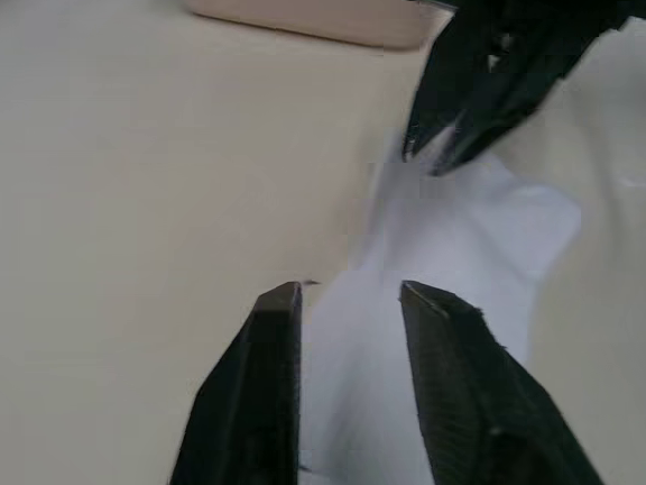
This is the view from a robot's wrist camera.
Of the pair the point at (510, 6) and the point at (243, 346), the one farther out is the point at (510, 6).
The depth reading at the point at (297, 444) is 72 millimetres.
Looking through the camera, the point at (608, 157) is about 238 millimetres away.
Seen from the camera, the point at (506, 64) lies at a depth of 136 millimetres.
